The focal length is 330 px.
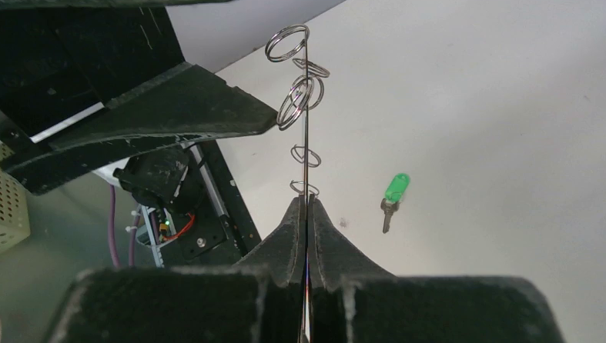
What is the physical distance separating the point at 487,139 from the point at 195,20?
575 millimetres

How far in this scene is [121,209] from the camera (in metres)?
0.59

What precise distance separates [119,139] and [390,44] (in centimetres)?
57.2

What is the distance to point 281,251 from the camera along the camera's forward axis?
86mm

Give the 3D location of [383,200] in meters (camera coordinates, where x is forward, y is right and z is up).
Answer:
(0.482, 0.118, -0.042)

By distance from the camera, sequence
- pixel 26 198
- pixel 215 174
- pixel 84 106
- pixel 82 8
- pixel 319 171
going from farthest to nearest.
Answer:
pixel 26 198
pixel 215 174
pixel 319 171
pixel 84 106
pixel 82 8

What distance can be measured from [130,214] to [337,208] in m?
0.36

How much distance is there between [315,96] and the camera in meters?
0.60

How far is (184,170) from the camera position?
46.0 cm

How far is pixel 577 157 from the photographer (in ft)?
1.46

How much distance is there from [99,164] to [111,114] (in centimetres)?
2.5

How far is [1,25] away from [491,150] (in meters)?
0.53

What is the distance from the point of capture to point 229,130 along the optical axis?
143 millimetres

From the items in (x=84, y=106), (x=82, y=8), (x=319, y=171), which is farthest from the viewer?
(x=319, y=171)

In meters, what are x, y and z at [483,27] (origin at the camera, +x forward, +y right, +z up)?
(0.583, 0.325, 0.261)

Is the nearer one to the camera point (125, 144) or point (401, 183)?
point (125, 144)

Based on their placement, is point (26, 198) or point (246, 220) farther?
point (26, 198)

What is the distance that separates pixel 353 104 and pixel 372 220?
210mm

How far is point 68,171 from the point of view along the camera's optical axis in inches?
6.16

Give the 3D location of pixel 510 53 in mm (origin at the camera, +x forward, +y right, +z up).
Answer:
(545, 351, 200)

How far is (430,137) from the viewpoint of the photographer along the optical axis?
1.680ft

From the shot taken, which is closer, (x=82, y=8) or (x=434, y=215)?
(x=82, y=8)

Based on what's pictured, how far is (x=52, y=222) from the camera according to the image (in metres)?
0.61
